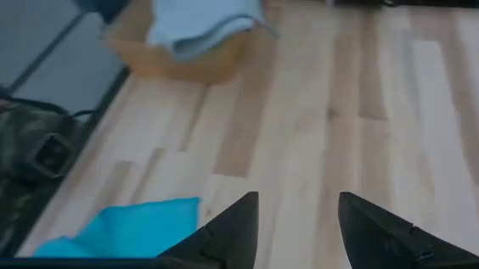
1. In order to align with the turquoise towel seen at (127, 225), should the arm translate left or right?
left
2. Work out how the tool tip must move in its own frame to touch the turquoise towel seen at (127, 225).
17.4 cm to the left, then 12.7 cm down, then 16.4 cm forward
